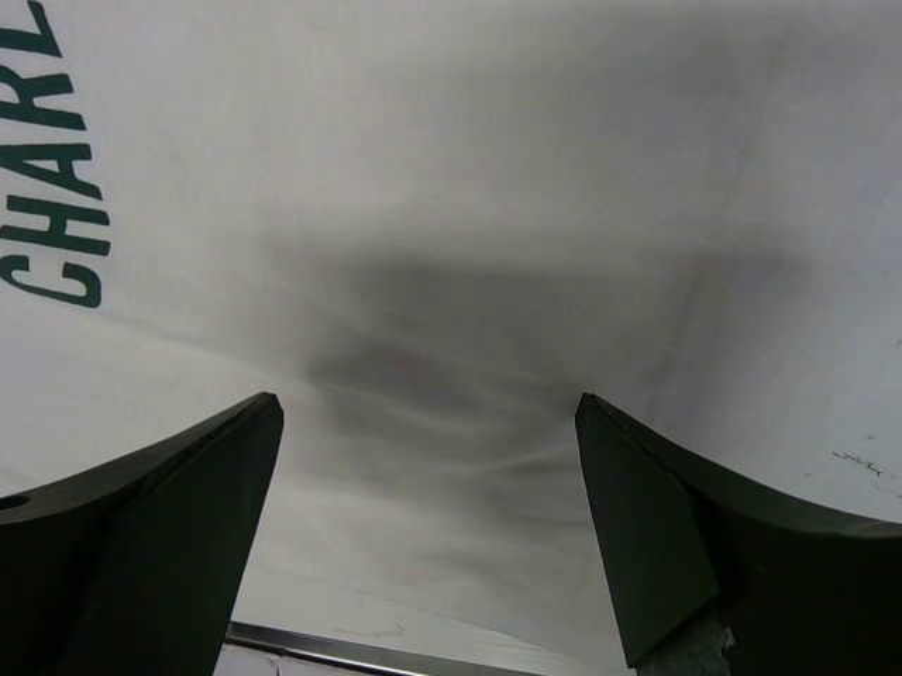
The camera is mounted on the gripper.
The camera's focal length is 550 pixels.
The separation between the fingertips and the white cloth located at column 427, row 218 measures 5.0 cm.
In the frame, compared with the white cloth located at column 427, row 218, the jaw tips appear lower.
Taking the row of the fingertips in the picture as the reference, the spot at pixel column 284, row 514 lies below it.
